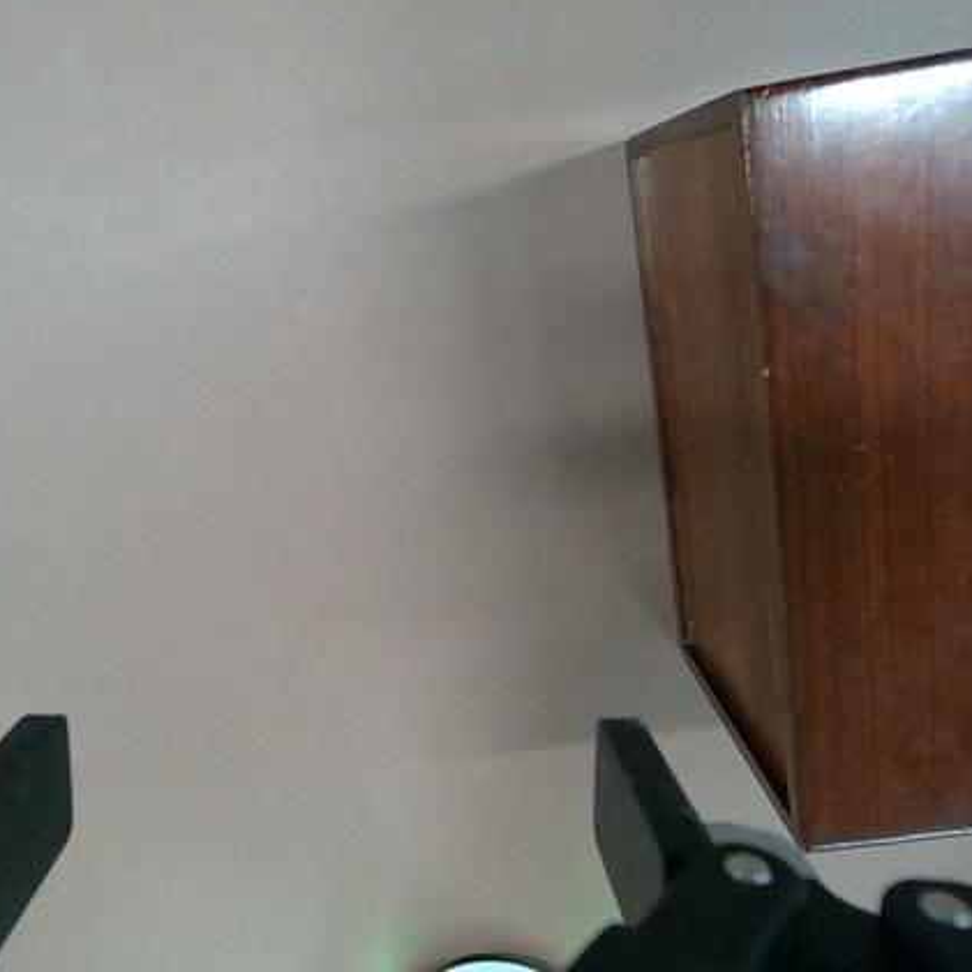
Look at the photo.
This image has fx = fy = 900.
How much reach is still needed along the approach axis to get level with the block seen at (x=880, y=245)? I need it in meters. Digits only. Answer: 0.204
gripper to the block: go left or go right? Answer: right
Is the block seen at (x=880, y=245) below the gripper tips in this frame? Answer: no
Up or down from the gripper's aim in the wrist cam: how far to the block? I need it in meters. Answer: 0.118 up
